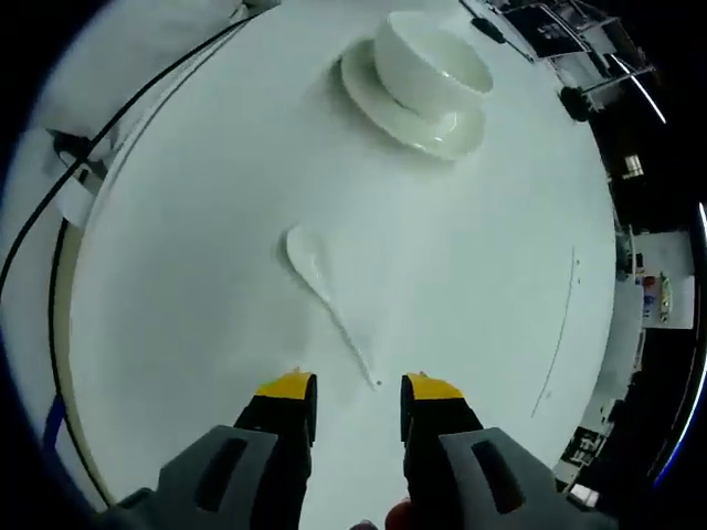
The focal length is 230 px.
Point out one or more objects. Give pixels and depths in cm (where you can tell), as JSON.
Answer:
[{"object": "white table", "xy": [199, 287], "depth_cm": 12.0}, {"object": "black cable", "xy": [97, 139]}, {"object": "white spoon", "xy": [327, 300], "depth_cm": 14.5}, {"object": "cup", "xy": [432, 69]}]

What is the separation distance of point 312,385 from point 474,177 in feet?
0.707

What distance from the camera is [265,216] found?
0.135 metres

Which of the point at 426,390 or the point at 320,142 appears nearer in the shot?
the point at 426,390

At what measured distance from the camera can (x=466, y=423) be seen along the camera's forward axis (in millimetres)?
62

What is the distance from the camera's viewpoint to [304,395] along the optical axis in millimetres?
83

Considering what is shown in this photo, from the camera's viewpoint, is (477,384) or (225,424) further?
(477,384)

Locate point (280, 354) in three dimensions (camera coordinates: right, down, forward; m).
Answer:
(-0.049, 0.056, 0.134)

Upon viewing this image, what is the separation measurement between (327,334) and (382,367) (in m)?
0.048

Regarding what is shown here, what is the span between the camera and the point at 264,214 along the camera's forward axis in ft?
0.442

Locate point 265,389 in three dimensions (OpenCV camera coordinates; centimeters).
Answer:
(-3.9, 5.2, 8.4)

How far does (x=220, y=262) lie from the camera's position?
12.5cm

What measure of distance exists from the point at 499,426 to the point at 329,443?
22.2 centimetres

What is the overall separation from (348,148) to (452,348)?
0.582 ft

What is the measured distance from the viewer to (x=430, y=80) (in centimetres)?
10.7

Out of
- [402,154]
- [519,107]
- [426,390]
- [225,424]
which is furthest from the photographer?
[519,107]

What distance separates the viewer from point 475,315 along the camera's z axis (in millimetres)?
184

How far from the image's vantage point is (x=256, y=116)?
0.436ft
